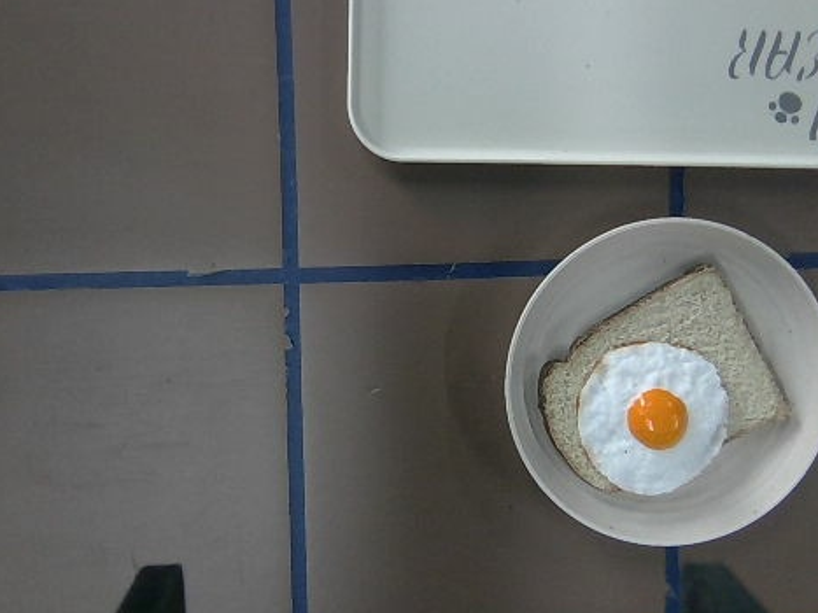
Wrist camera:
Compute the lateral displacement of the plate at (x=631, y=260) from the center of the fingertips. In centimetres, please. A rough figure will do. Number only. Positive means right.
15
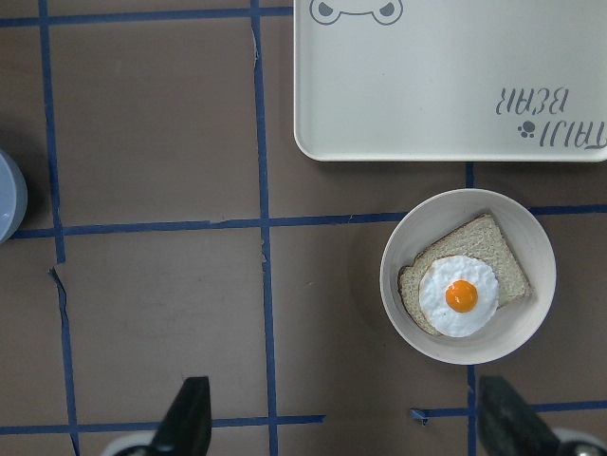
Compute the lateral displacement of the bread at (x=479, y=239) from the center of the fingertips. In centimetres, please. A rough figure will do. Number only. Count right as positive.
18
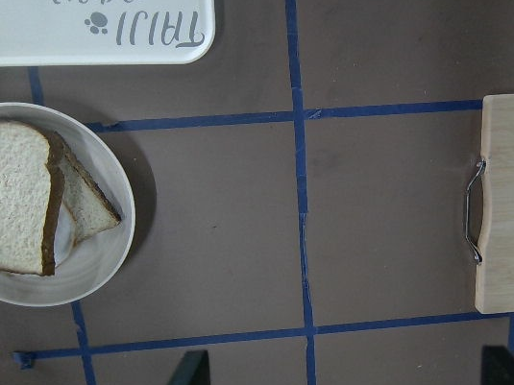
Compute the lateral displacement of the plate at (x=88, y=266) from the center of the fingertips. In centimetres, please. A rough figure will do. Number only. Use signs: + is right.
-24
